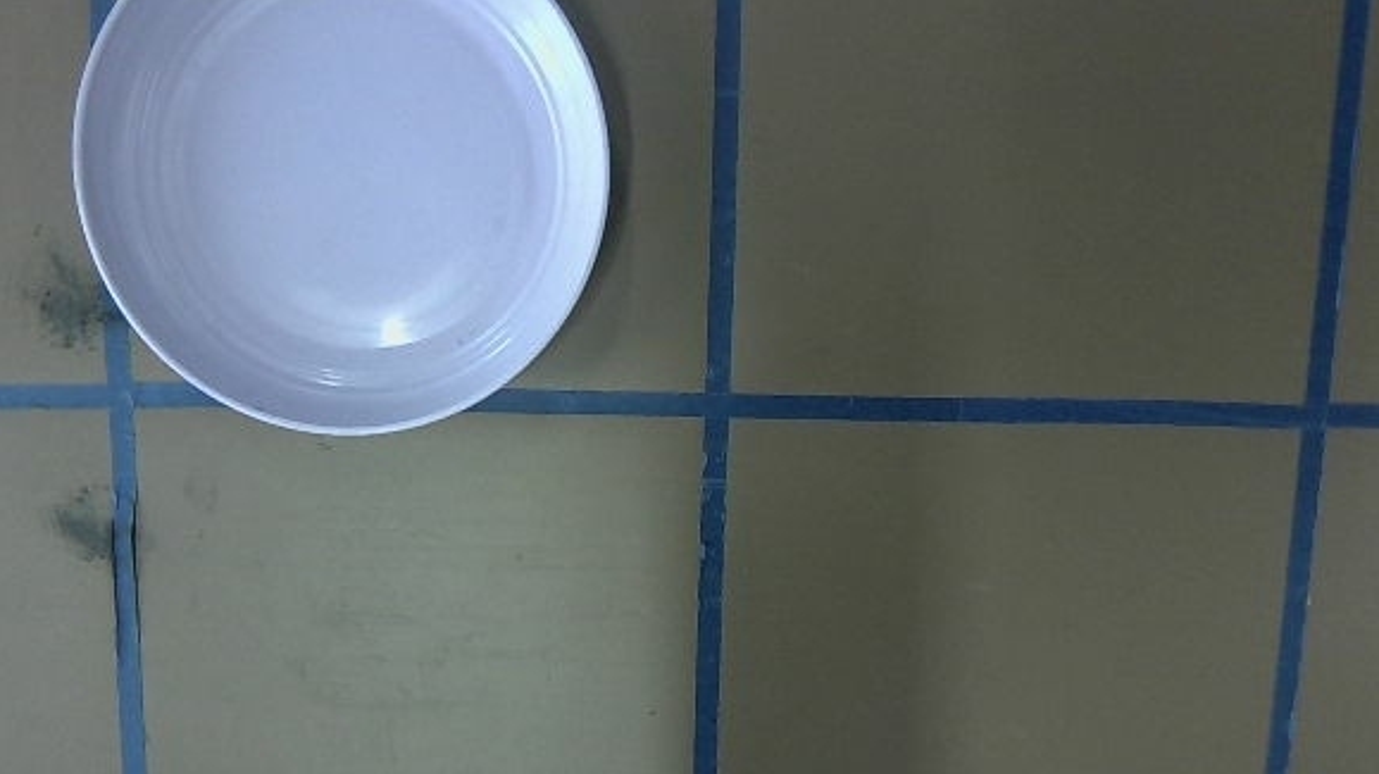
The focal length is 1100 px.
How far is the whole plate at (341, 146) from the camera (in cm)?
40.6
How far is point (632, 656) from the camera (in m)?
0.46
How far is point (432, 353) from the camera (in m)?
0.43
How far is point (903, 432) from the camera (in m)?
0.44
